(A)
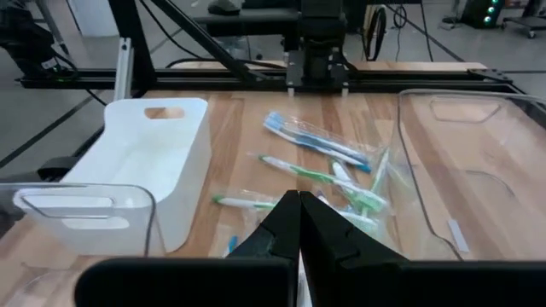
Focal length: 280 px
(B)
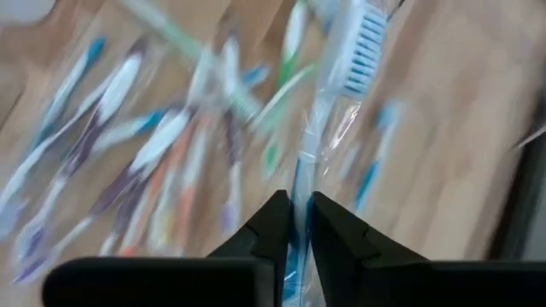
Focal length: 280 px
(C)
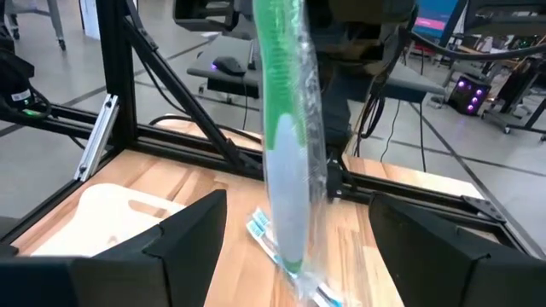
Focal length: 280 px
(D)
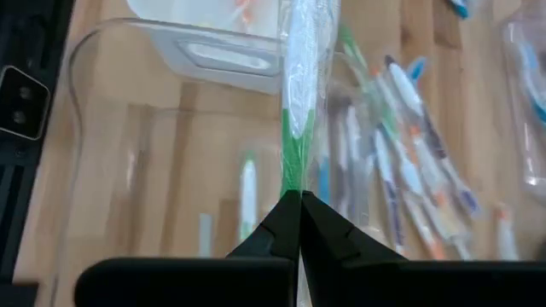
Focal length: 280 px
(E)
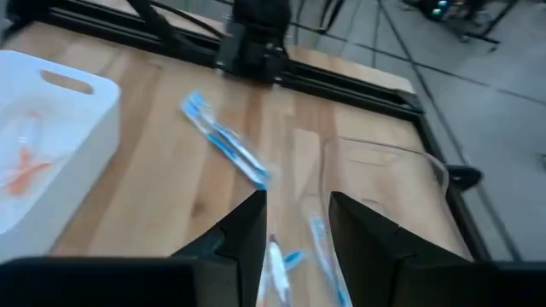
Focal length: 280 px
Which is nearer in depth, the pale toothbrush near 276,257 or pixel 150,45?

the pale toothbrush near 276,257

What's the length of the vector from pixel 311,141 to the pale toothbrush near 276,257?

0.216 metres

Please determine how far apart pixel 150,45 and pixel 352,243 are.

0.516 metres

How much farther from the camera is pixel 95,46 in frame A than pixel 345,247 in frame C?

2.983 metres

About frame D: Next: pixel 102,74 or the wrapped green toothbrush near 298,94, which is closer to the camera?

the wrapped green toothbrush near 298,94

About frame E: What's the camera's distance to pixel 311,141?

0.461 metres

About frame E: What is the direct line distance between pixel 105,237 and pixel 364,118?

0.470 metres

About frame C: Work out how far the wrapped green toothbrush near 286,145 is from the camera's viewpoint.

0.088 metres

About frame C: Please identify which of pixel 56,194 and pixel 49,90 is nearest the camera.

pixel 56,194

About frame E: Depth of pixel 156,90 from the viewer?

0.434 metres

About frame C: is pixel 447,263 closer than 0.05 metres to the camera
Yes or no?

no

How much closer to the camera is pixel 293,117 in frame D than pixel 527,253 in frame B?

0.210 metres

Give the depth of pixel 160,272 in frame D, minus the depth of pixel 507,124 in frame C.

-3.731 metres

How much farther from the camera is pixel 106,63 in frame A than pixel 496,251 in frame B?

2.634 metres

